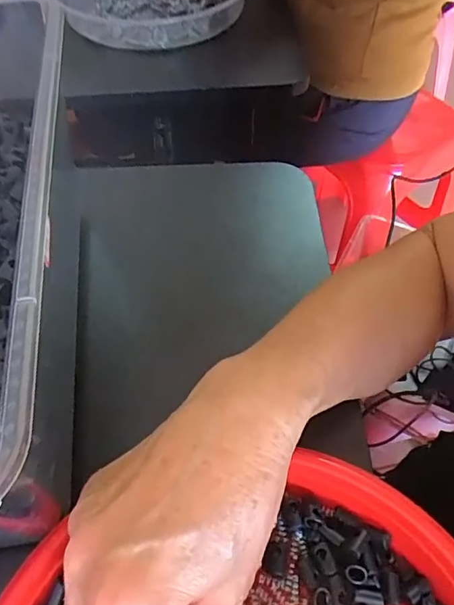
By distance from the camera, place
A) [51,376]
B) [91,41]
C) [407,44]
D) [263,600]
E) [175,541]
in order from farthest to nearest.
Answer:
[407,44]
[91,41]
[51,376]
[263,600]
[175,541]

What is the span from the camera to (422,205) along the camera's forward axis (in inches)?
44.03

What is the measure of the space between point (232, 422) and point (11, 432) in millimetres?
83

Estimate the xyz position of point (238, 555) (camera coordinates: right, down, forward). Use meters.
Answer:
(0.004, 0.094, 0.179)

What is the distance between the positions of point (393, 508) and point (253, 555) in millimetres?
90

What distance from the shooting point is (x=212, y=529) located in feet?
0.570

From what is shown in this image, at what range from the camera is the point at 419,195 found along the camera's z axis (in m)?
1.082

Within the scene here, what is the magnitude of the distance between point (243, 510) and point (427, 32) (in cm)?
76.9

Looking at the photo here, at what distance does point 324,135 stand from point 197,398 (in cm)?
65.0

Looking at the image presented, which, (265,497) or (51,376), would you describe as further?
(51,376)

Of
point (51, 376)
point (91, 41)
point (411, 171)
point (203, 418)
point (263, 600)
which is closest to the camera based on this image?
point (203, 418)

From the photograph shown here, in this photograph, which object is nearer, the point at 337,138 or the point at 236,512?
the point at 236,512

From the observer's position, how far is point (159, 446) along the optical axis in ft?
0.642

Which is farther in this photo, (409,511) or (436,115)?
(436,115)

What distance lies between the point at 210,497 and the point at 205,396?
43mm

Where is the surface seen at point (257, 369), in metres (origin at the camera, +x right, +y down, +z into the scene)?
(0.013, 0.029, 0.209)

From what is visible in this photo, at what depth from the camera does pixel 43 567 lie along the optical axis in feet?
0.752

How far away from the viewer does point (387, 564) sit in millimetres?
242

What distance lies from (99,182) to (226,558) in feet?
1.112

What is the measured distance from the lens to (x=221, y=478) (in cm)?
18.0

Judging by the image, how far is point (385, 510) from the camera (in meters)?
0.241

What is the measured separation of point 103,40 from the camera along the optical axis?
0.532 metres

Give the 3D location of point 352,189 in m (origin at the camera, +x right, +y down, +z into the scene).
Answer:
(0.230, -0.205, 0.892)
